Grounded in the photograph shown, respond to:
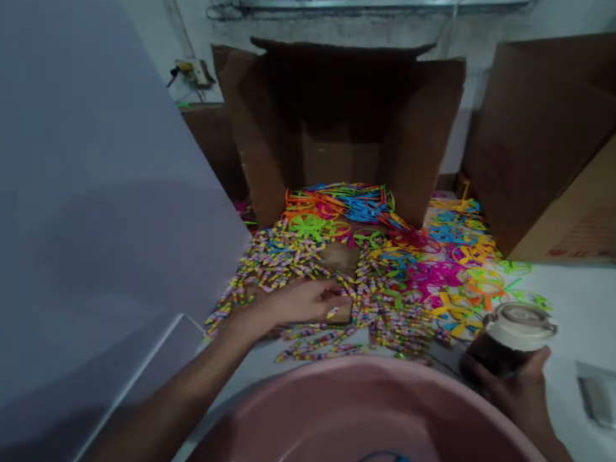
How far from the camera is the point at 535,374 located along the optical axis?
0.864 ft

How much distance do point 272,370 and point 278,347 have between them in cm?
4.7

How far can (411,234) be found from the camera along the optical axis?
736 mm

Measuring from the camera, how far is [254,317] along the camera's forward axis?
277 mm

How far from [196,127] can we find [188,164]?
17.47 inches

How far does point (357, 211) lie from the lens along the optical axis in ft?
2.719

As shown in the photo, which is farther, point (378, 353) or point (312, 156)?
point (312, 156)

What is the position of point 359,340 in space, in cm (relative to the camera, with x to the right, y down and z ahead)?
(9.1, 26.1, 44.9)

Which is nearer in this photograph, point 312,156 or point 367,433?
point 367,433

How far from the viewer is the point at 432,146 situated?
24.29 inches

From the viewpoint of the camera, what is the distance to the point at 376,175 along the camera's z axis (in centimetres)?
106.6

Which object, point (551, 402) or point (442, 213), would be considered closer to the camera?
point (551, 402)

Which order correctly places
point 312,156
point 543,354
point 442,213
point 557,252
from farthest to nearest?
point 312,156 → point 442,213 → point 557,252 → point 543,354

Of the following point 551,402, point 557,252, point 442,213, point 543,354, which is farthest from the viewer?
point 442,213

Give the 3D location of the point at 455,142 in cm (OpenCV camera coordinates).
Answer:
(57.8, -46.1, 100.9)

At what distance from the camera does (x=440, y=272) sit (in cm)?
59.0

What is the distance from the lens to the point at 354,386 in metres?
0.300

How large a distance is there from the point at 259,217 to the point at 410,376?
609 millimetres

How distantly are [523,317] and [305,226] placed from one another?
1.896ft

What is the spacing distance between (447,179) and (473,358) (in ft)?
3.581

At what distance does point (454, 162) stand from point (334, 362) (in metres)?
1.108

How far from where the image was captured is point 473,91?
0.899 metres

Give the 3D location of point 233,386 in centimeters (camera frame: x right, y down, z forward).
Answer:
(-11.4, 31.9, 41.0)
